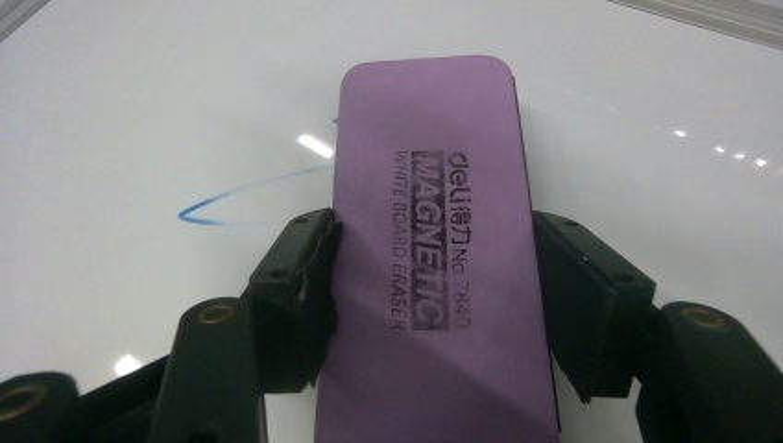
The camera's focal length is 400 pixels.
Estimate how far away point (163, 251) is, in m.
0.134
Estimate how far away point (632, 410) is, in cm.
10.2
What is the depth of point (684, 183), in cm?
12.7
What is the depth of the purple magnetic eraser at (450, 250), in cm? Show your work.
True size ≈ 4.2 cm
Edge pixels: (340, 250), (534, 250)
Size in the image = 534 - 340 = 194 px
Distance from the camera = focal length * true size / size in the image = 400 * 4.2 / 194 = 8.7 cm
